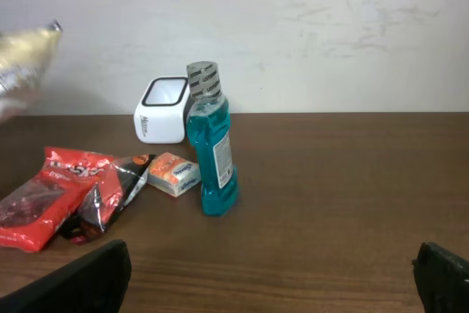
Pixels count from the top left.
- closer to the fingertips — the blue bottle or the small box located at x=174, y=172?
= blue bottle
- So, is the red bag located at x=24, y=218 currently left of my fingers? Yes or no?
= yes
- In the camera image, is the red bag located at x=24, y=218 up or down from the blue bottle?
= down
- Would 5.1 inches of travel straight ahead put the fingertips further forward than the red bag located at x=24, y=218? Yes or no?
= no
